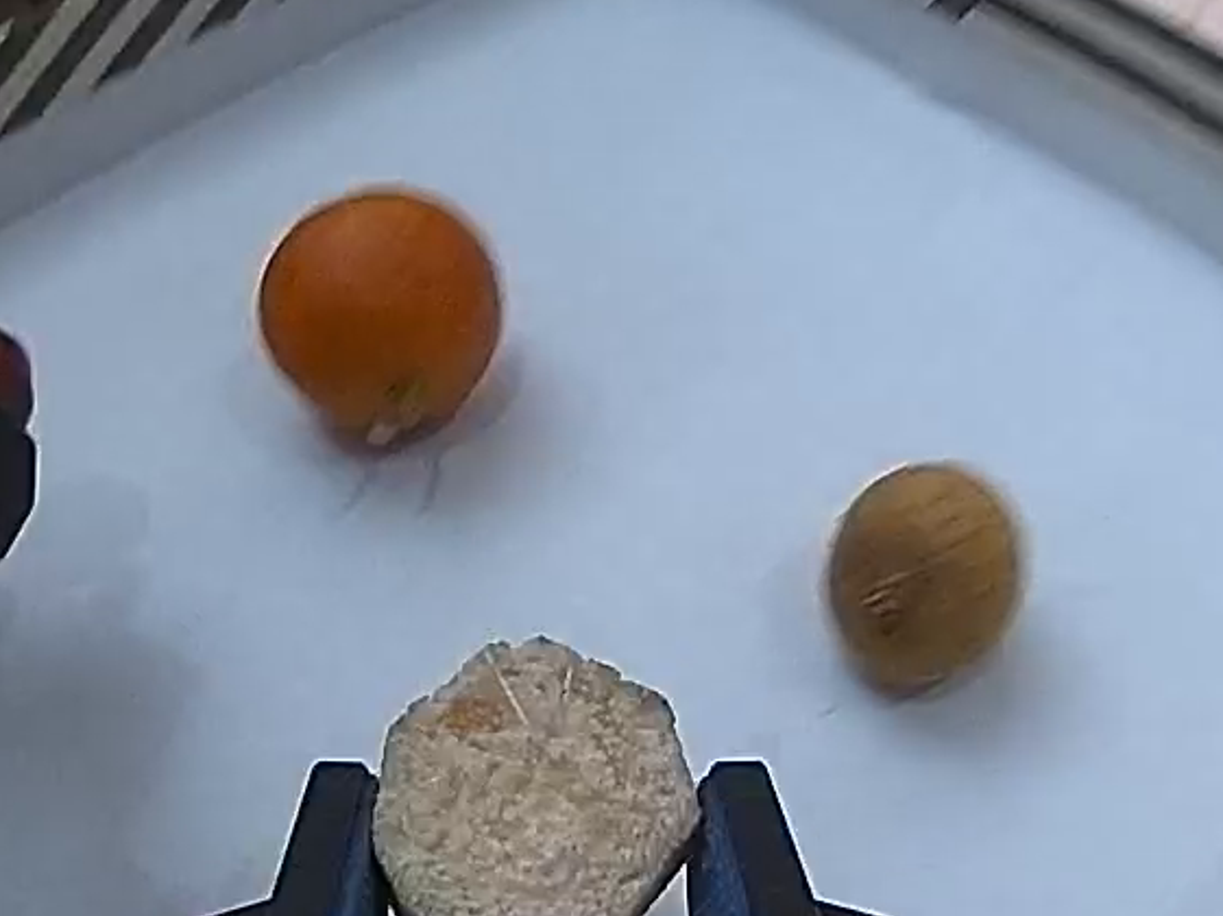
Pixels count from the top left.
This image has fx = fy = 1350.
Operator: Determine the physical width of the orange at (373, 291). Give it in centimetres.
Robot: about 3.2 centimeters
